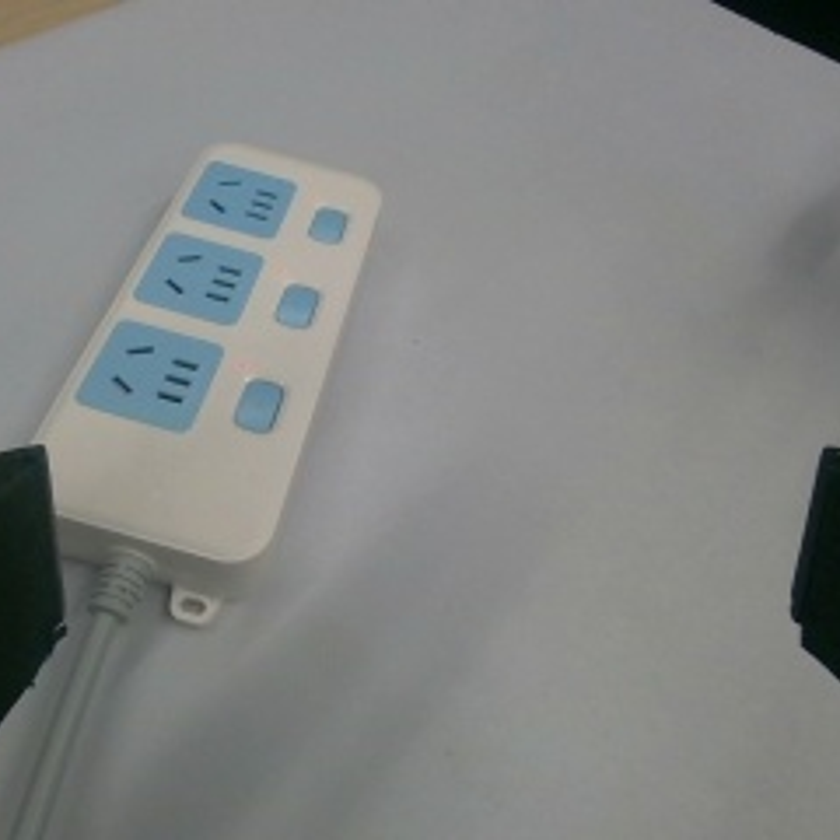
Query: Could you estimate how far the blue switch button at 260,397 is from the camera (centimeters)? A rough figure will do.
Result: It's 23 cm away.
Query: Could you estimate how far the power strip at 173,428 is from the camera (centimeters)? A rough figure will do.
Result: It's 22 cm away.
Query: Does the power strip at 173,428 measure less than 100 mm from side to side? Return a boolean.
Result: true
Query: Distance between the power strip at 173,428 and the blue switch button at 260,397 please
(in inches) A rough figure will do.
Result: roughly 1 in
